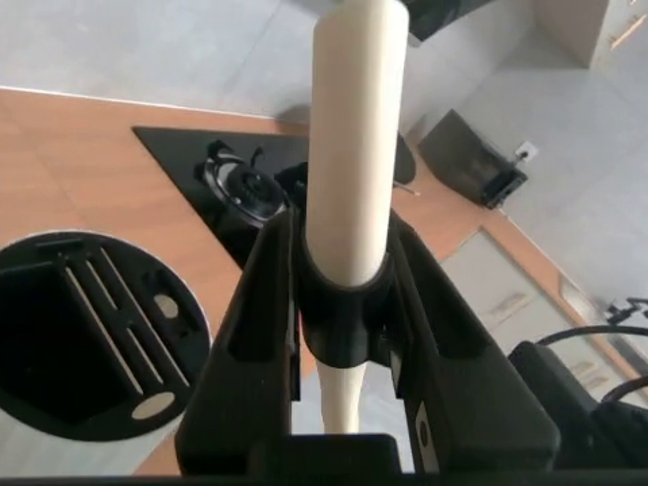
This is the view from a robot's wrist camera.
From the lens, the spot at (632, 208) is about 171.1 cm away.
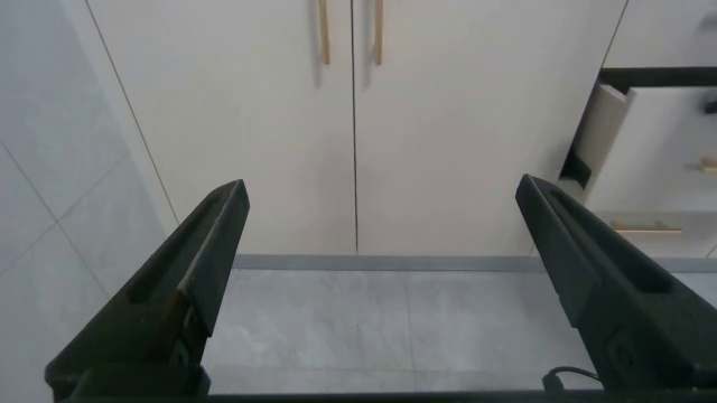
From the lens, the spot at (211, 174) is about 74.4 cm away.
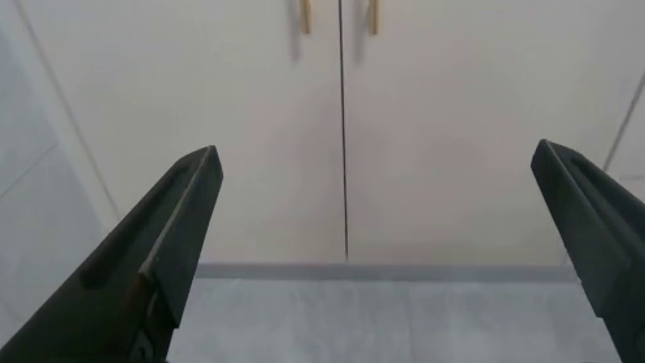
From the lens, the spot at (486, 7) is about 49.6 cm away.
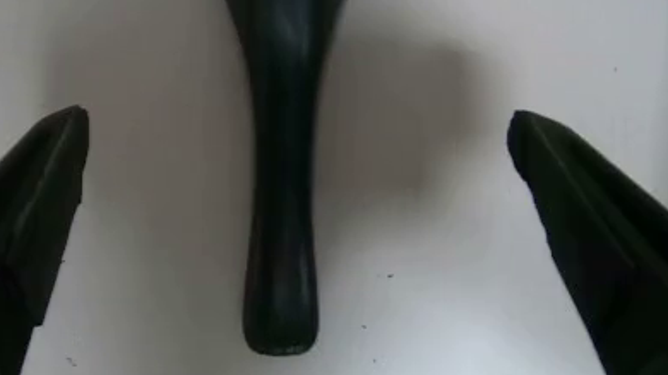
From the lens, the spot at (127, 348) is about 19.0 cm away.
